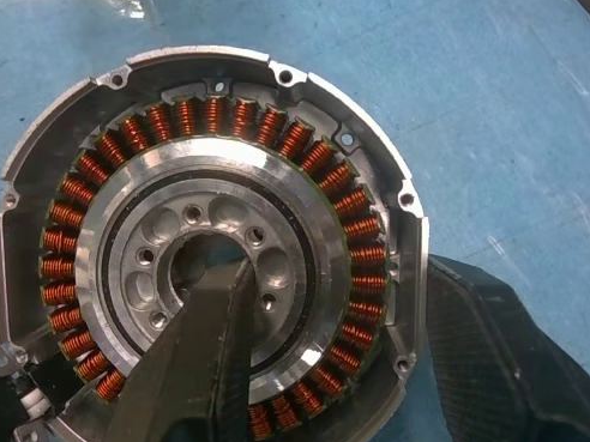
Query: So how far away from us is the housing at [202, 119] in this picture? (Unit: millimetres)
Result: 107 millimetres.
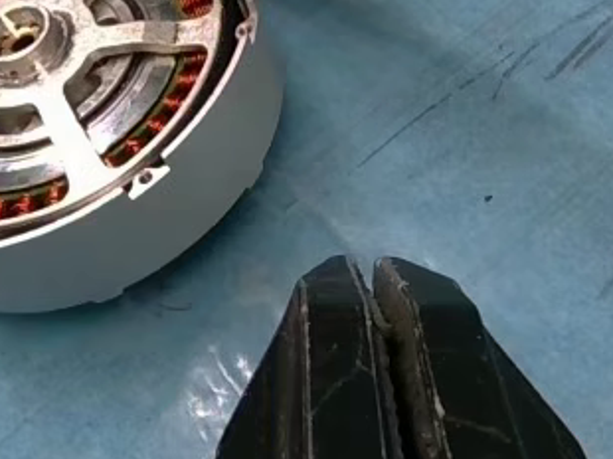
Query: So how far away from us is the surface at [416, 131] in this picture? (Unit: millimetres)
Result: 159 millimetres.
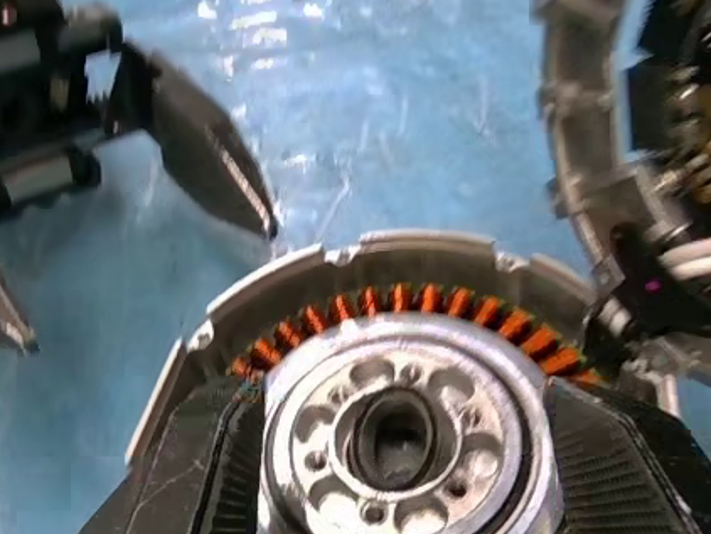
Query: So how far away from us is the hub at [391, 452] in this picture? (Unit: millimetres)
Result: 114 millimetres.
